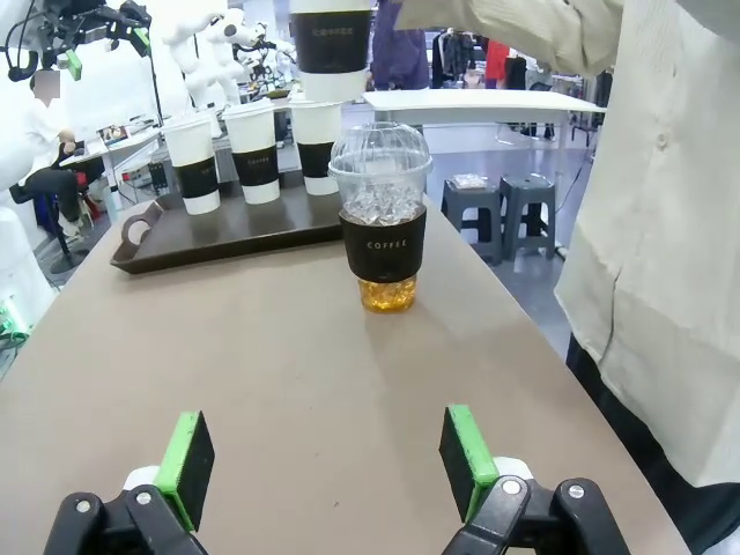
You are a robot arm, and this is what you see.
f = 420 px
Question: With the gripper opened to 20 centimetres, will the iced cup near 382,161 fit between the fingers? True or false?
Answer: true

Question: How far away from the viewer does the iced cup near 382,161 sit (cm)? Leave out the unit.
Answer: 33.3

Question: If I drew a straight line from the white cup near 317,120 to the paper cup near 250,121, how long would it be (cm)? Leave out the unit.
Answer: 10.6

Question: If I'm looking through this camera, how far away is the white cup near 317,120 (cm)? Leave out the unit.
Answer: 62.1

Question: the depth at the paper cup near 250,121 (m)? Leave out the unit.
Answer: 0.605

